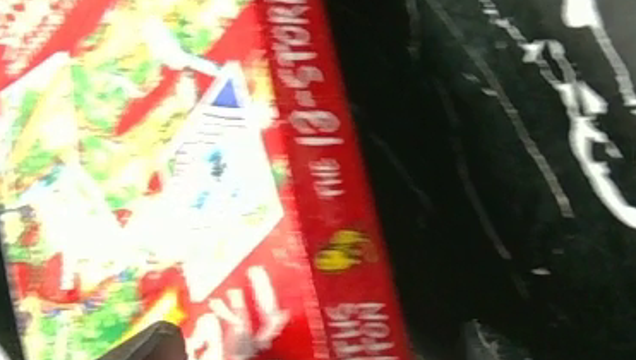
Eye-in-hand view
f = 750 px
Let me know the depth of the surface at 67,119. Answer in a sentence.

By my estimate, the surface at 67,119 is 21.1 cm from the camera.

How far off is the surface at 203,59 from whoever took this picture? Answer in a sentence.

The surface at 203,59 is at a depth of 16.7 cm.

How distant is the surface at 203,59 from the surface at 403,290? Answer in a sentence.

The distance of the surface at 403,290 from the surface at 203,59 is about 9.8 cm.

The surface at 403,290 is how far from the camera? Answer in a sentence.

The surface at 403,290 is at a depth of 22.5 cm.

